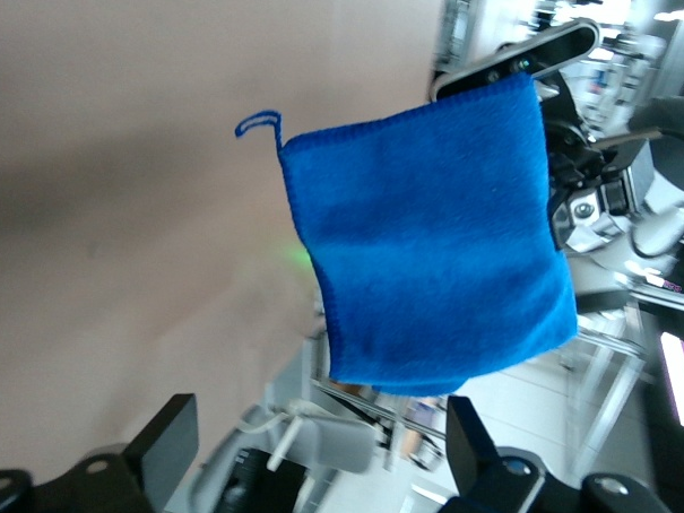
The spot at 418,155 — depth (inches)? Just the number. 7
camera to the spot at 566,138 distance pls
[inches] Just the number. 15
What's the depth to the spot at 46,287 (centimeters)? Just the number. 46
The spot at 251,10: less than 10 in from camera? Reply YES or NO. NO.
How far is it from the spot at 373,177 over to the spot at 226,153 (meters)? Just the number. 0.53
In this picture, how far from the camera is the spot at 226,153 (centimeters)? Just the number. 66
